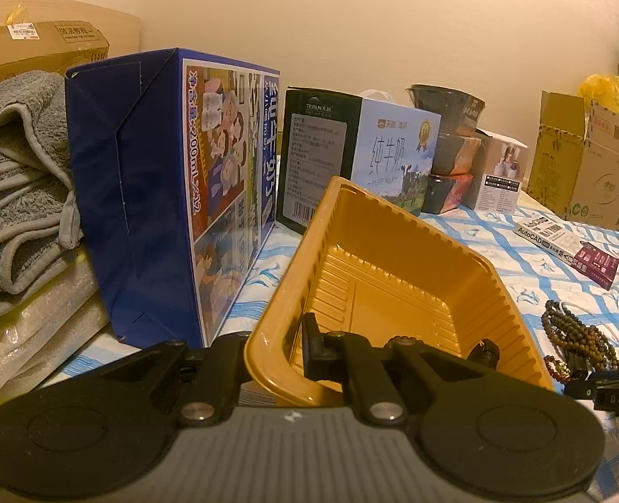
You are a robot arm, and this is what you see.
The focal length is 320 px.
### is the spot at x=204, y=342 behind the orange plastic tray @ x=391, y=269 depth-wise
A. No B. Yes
A. No

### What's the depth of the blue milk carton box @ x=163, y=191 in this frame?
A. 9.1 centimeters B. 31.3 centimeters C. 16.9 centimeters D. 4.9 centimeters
C. 16.9 centimeters

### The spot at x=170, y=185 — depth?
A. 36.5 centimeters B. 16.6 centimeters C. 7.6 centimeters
B. 16.6 centimeters

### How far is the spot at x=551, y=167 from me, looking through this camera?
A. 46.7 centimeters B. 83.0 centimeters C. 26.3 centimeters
B. 83.0 centimeters

